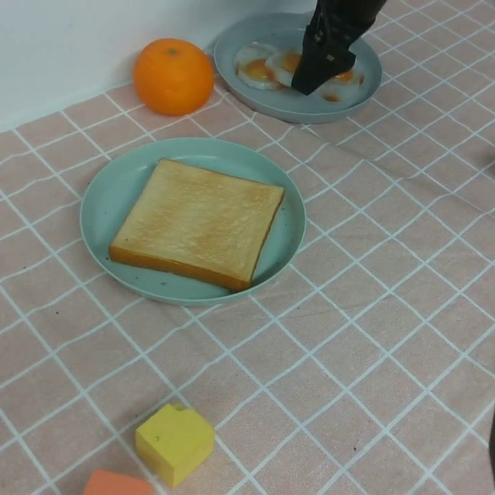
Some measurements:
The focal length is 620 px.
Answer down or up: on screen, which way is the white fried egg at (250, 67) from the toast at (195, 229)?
up
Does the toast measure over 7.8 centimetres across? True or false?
true
